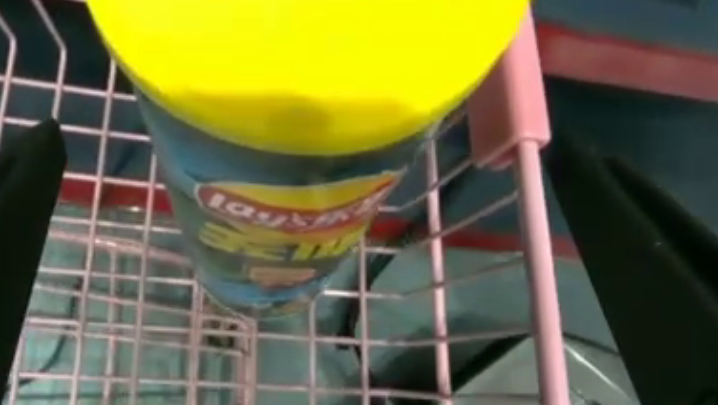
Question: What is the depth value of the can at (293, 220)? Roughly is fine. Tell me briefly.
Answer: Depth: 12 cm.

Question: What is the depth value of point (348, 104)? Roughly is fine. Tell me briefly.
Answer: Depth: 9 cm.

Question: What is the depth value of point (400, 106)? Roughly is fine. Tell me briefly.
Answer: Depth: 9 cm.

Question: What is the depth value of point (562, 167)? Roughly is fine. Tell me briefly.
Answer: Depth: 13 cm.

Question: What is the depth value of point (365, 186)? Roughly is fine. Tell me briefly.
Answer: Depth: 11 cm.

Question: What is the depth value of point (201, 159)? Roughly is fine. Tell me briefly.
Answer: Depth: 10 cm.

